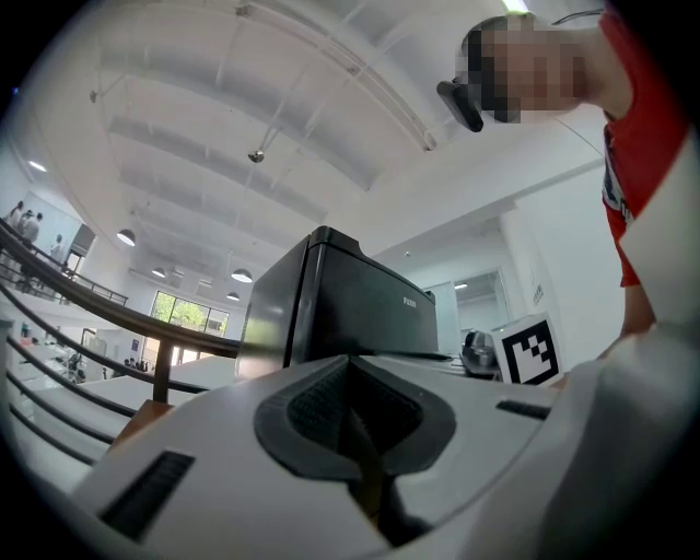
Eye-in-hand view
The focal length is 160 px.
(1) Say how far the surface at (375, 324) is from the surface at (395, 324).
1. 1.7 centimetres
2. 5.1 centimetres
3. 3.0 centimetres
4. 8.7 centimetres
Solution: 2
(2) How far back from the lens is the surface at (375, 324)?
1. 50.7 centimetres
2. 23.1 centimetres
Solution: 2
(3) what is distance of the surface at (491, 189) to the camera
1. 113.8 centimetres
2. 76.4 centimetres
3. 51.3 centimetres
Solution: 1
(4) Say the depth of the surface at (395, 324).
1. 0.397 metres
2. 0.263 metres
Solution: 2
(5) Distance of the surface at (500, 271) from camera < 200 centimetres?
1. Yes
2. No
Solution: 2
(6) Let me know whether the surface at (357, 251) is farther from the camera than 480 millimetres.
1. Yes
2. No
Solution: 2
